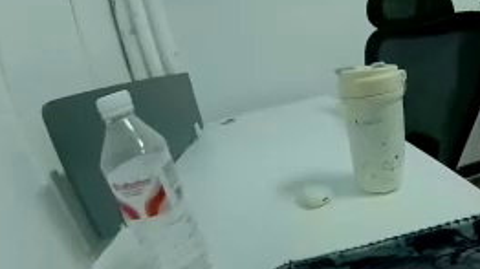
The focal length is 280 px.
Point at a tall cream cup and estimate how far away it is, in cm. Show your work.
Location: (374, 127)
Endpoints: (345, 128), (403, 128)
Size in pixels = 403 - 345 = 58 px
Physical size ~ 8.0 cm
Distance from the camera = focal length * physical size / size in pixels = 280 * 8.0 / 58 = 38.6 cm
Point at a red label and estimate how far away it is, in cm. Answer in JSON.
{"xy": [149, 191], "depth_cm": 24.2}
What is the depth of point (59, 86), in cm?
48.5
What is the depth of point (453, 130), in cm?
51.2
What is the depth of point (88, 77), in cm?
60.0
